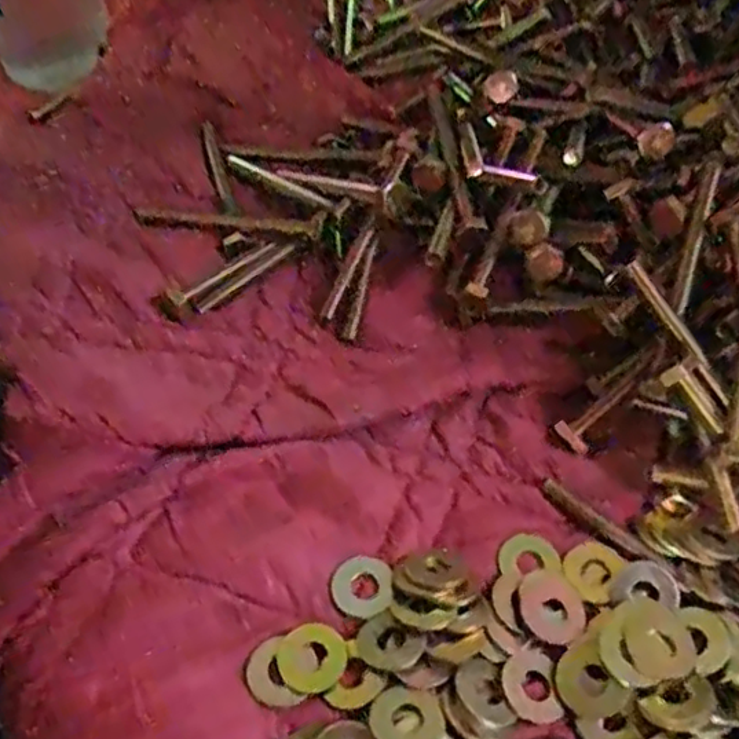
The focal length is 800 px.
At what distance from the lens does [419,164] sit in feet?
1.343

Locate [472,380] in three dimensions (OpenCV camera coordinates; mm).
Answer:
(47, 5, 365)

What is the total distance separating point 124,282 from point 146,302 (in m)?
0.016

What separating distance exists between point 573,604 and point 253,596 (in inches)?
4.67

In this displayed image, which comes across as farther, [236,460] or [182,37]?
[182,37]

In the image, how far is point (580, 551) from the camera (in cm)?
31.2

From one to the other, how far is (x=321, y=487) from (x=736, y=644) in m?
0.162

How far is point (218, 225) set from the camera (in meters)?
0.422

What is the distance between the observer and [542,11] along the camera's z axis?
568mm

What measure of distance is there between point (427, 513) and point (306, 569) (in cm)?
5.3

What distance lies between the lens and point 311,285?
394 millimetres

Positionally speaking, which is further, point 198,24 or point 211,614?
point 198,24

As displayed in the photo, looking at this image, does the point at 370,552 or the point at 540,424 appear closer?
the point at 370,552

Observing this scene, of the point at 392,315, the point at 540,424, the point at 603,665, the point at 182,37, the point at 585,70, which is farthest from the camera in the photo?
the point at 182,37

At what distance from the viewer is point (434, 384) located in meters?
0.362

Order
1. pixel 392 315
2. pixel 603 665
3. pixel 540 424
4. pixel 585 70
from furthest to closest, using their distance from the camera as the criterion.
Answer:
pixel 585 70 > pixel 392 315 > pixel 540 424 > pixel 603 665

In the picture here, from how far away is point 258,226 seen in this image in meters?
0.411

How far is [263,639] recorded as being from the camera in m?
0.291

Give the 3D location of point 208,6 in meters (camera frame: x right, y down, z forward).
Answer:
(-0.120, -0.272, 0.606)

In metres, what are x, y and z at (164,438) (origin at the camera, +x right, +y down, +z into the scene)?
(-0.083, 0.028, 0.324)

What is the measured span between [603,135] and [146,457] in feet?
1.049

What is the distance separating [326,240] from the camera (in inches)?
15.93

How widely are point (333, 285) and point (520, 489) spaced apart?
0.443ft
